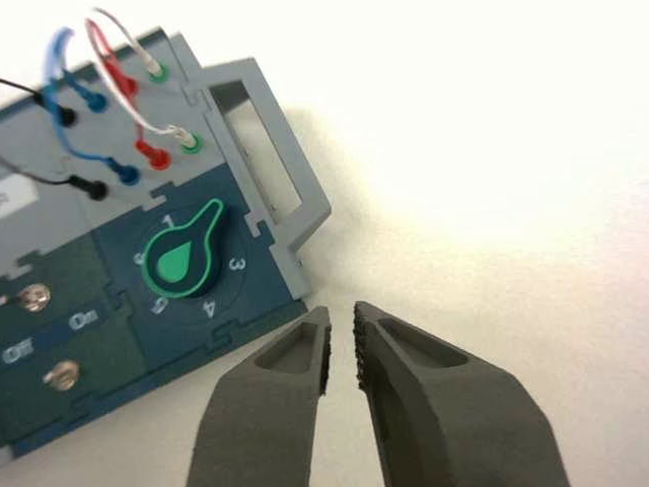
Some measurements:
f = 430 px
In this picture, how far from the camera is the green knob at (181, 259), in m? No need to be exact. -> Depth: 0.26 m.
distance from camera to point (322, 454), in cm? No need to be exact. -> That's 34 cm.
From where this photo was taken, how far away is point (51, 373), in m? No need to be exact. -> 0.27 m or so.
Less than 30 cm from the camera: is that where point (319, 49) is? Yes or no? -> No
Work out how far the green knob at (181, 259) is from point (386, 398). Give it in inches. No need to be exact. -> approx 7 in
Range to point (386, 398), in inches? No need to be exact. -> Estimated at 4 in.
